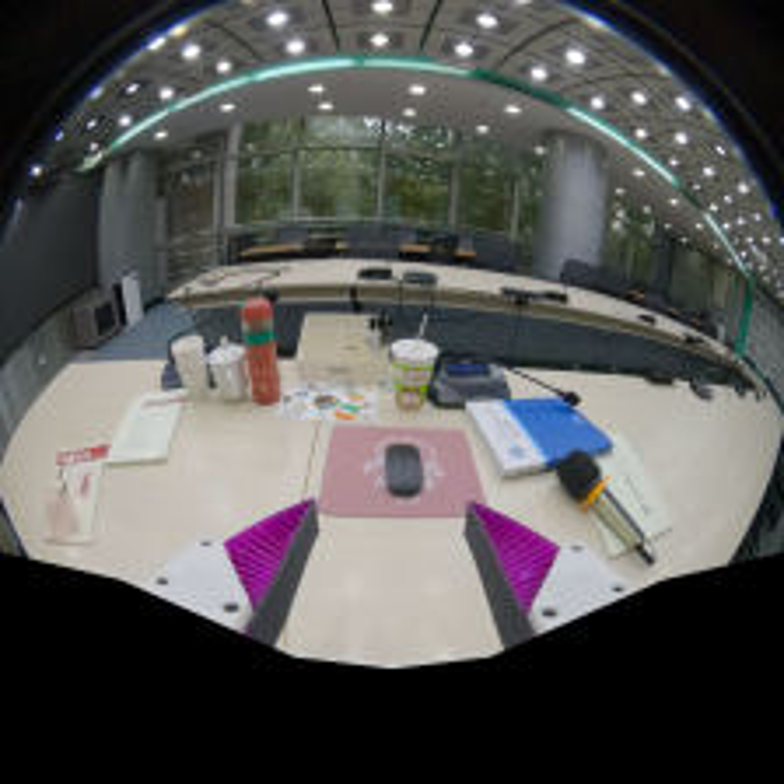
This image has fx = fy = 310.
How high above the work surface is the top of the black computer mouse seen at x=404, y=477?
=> Its top is 0.018 meters up.
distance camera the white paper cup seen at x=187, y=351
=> Around 0.536 meters.
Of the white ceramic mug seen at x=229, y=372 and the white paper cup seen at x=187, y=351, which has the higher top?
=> The white paper cup is taller.
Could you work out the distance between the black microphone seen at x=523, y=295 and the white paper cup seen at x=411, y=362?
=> Approximately 1.468 meters.
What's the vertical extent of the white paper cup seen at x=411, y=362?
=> It's 0.136 meters tall.
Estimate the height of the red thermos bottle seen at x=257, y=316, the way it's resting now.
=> Its top is 0.215 meters up.
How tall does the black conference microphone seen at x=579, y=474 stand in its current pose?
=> It stands 0.068 meters high.
